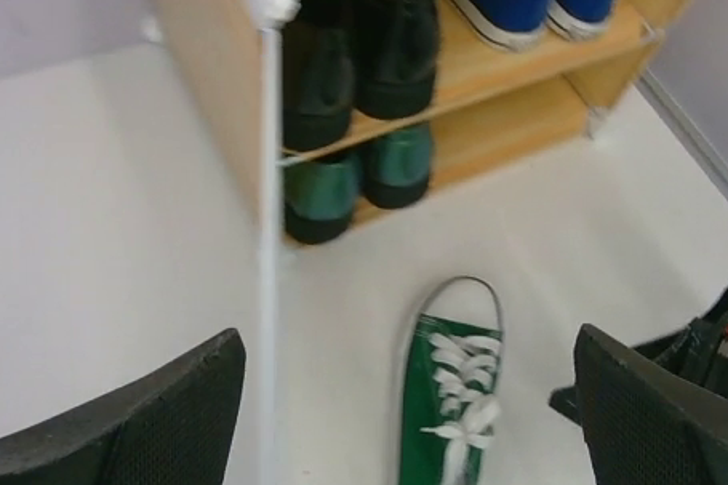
**Determine whether the dark green leather shoe at <397, 159> is positioned to the right of the gripper in the frame. Write 1 for yes and 0 for no.**
0

**State the lateral offset of the black dress shoe at <394, 23> with respect to the gripper tips.**
1.0 centimetres left

**Need depth of the dark green leather shoe at <397, 159> from the camera.**
57.5 centimetres

